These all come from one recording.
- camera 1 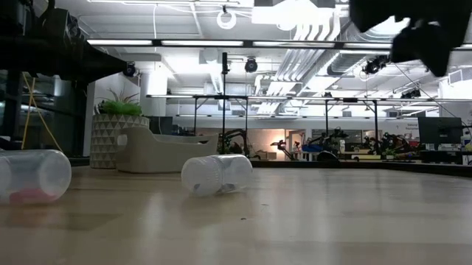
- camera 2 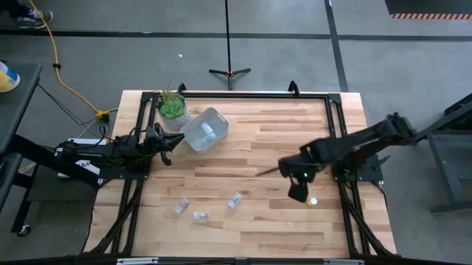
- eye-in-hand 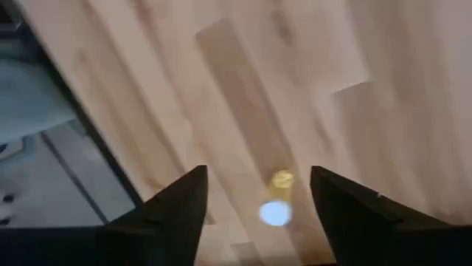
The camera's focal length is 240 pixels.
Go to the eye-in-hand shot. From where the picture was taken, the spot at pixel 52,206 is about 143.6 centimeters away.
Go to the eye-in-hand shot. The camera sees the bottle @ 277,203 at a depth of 23.0 centimeters.
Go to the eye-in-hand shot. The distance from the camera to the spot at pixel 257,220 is 31.4 centimeters.
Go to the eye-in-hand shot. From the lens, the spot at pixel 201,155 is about 30.5 centimeters away.
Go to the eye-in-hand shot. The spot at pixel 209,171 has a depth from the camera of 31.0 centimeters.
